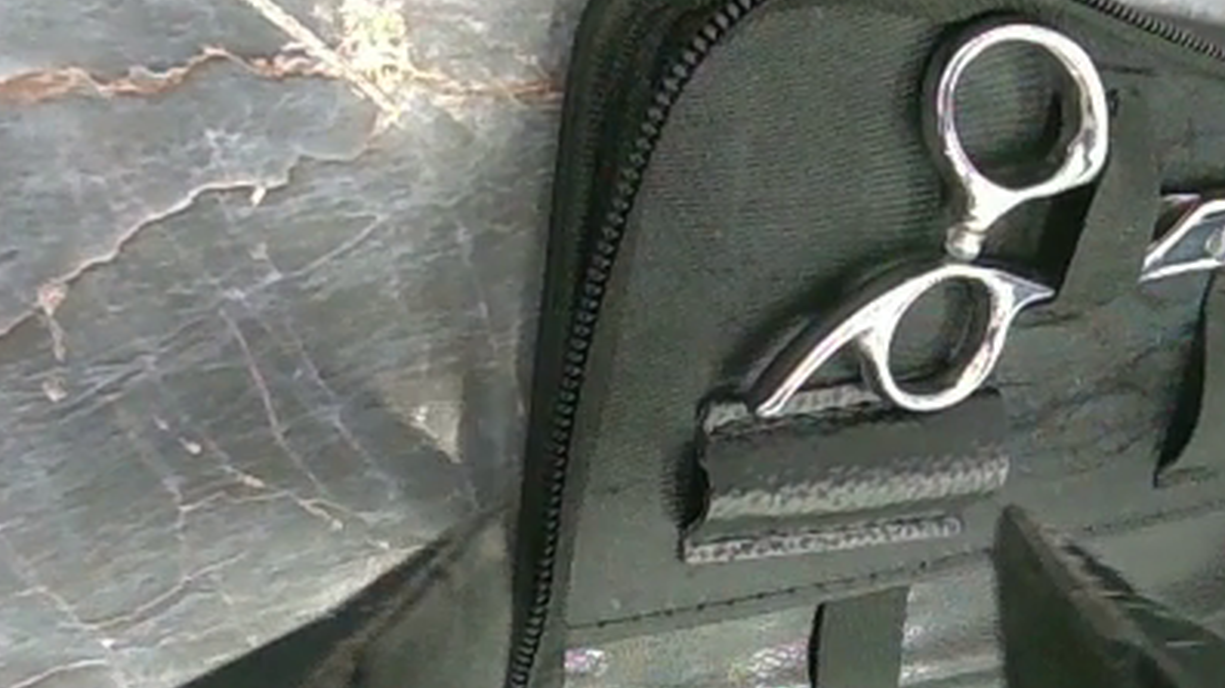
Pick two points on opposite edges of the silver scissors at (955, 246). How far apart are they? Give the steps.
True size ~ 5.5 cm
Edge pixels: (877, 390), (1069, 38)
Size in the image = sqrt((1069 - 877)**2 + (390 - 38)**2) = 401 px
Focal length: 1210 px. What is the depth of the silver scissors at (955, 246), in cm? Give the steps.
Distance = focal length * true size / size in the image = 1210 * 5.5 / 401 = 16.6 cm
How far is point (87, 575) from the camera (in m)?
0.131
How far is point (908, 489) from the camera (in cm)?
18.1
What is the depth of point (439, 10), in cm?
13.0
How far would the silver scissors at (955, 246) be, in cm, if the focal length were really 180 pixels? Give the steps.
Distance = focal length * true size / size in the image = 180 * 5.5 / 401 = 2.5 cm
